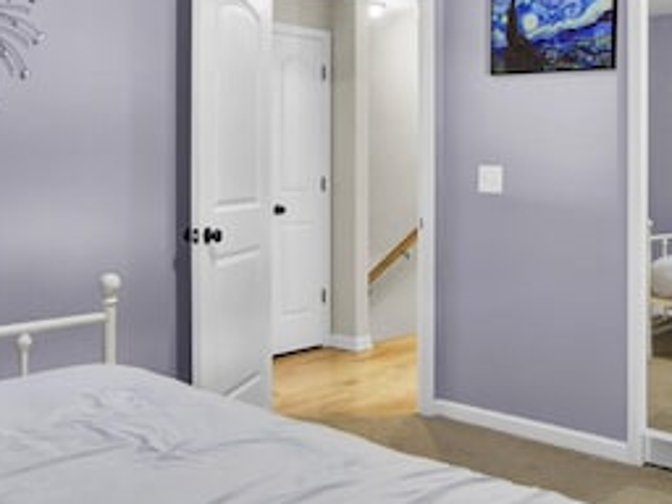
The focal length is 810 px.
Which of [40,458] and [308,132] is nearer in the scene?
[40,458]

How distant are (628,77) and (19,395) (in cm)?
246

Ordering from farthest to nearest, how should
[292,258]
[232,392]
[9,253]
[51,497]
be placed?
1. [292,258]
2. [232,392]
3. [9,253]
4. [51,497]

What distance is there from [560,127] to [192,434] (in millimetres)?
2283

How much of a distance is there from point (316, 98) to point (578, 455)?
284 cm

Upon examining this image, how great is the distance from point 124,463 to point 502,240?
2.43 metres

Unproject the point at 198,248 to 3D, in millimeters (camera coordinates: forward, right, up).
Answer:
(3110, -510, 21)

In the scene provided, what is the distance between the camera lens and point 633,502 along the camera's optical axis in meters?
2.89

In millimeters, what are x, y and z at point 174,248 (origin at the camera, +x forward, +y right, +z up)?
(3344, -642, 23)

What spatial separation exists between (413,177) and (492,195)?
6.79 feet

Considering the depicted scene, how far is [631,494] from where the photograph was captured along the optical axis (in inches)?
117

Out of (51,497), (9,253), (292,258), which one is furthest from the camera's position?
(292,258)

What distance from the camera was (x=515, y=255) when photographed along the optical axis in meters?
3.63

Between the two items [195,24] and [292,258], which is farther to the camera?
[292,258]

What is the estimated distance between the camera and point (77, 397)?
2.00 m

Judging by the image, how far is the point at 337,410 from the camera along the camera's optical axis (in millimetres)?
4093

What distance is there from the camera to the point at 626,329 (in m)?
3.25

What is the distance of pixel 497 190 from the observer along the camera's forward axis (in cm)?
368

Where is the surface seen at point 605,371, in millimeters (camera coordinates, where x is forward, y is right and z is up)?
(3341, 1120, -490)

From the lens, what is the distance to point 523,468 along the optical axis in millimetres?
3266

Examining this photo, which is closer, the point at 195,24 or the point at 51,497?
the point at 51,497

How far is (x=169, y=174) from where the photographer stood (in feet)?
10.8

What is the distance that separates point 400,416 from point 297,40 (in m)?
2.45
